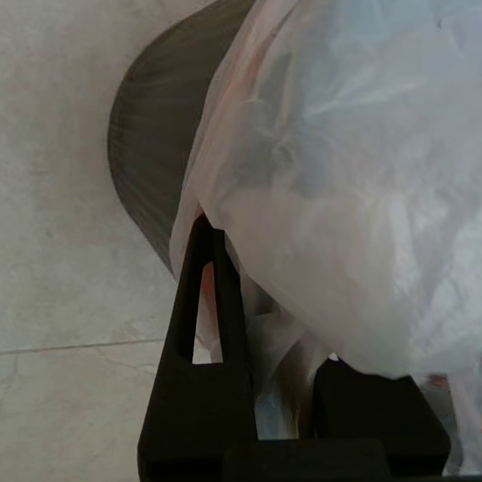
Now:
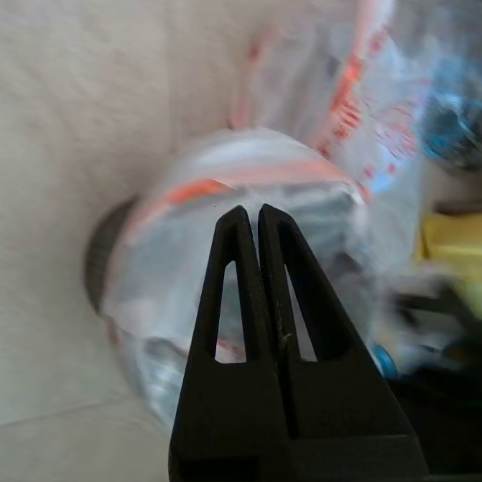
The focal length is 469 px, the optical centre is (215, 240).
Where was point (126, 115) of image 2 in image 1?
out of view
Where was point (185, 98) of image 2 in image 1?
out of view
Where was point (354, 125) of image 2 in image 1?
out of view
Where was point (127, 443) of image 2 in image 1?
[138, 400]
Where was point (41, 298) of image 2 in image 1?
[30, 161]
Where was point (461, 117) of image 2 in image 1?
out of view
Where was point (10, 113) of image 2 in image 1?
out of view
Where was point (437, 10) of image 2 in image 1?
out of view
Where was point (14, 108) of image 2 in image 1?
out of view
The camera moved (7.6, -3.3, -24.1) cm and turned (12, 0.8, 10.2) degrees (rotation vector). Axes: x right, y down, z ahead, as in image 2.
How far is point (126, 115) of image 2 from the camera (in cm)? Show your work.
In image 1: out of view, so can't triangulate
Depth by eye ≈ 61.7 cm
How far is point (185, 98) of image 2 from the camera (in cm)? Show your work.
In image 1: out of view, so can't triangulate
Depth by eye ≈ 65.5 cm
